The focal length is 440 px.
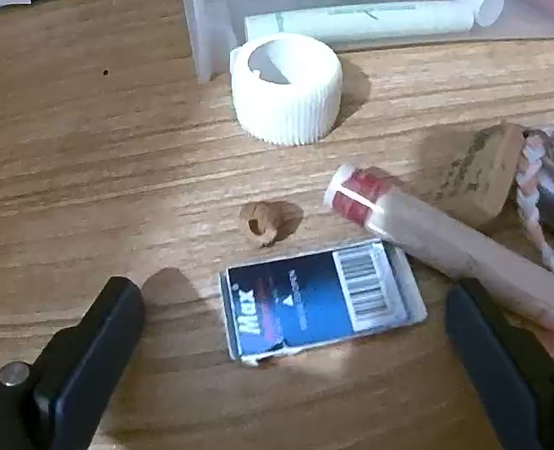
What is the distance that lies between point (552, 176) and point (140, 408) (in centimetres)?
14.0

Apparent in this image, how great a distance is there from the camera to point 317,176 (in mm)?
149

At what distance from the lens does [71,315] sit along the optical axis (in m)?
0.12

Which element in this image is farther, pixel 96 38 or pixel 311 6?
pixel 96 38

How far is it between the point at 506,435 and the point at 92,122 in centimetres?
17.3

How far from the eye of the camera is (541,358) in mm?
76

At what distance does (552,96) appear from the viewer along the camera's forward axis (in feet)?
0.56

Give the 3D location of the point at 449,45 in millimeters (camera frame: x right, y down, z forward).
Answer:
(83, -84, 188)

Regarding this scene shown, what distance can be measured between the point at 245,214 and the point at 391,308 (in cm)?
5.1

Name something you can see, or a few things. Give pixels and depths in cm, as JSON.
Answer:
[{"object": "white tape roll", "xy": [287, 91], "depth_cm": 13.6}, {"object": "blue card", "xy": [321, 303], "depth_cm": 11.8}, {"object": "pink tube", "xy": [447, 245], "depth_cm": 11.6}, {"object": "small brown nut", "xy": [260, 220], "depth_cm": 13.2}]

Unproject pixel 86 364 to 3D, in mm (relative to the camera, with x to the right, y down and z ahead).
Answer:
(-39, 30, 82)

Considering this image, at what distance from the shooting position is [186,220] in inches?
5.54

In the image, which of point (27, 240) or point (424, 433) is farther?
point (27, 240)

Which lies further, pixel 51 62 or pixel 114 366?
pixel 51 62

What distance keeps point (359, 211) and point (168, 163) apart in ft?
0.23

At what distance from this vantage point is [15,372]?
0.07 meters

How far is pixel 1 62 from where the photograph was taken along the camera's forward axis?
191 millimetres

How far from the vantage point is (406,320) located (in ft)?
0.38
